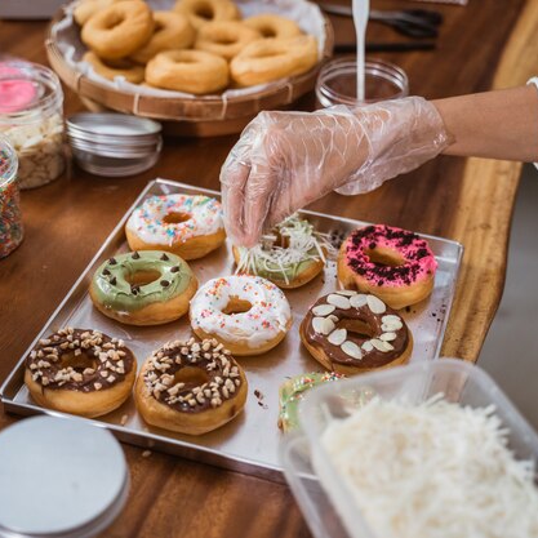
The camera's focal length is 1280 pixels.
### the donut seen at (x=80, y=372), width
(A) 17.9 cm (B) 8.3 cm
(B) 8.3 cm

### Can you estimate how long the metal tray is?
(A) 4.5 cm (B) 18.5 cm (C) 9.2 cm (D) 37.5 cm
(D) 37.5 cm

